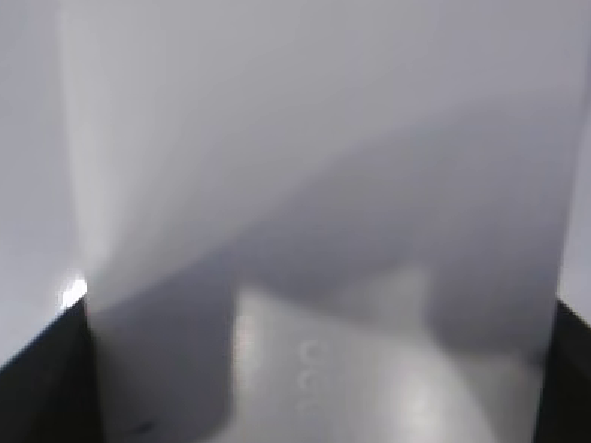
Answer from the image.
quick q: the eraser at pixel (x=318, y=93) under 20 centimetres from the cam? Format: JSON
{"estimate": true}
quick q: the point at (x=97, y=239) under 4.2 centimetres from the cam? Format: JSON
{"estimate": false}
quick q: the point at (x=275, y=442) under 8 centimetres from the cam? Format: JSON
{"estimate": false}
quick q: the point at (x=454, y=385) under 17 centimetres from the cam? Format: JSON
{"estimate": true}
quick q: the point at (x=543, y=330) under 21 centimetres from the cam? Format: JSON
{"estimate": true}
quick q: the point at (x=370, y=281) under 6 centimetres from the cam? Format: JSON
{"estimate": false}
